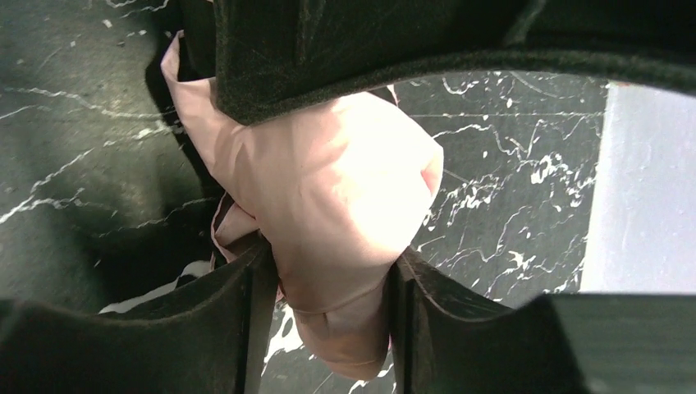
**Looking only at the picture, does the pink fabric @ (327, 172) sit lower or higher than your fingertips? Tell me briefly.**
The pink fabric @ (327, 172) is higher in the picture.

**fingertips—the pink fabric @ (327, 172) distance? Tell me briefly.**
Straight-line range from the fingertips to the pink fabric @ (327, 172): 0.054 m.

